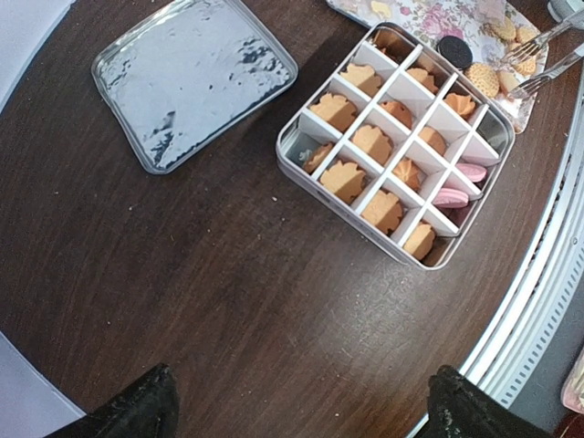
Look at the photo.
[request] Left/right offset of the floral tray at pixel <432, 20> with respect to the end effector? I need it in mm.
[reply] 161 to the right
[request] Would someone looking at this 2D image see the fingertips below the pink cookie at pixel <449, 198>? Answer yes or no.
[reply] Yes
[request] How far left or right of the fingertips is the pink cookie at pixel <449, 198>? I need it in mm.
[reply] 134 to the right
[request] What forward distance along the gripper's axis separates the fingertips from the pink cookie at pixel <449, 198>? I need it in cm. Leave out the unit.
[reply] 18.5
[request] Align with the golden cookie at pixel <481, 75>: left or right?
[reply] right
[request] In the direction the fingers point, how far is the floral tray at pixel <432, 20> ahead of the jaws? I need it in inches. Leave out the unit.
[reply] 12.5
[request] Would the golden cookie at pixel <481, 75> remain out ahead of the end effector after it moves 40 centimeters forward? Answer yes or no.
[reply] No
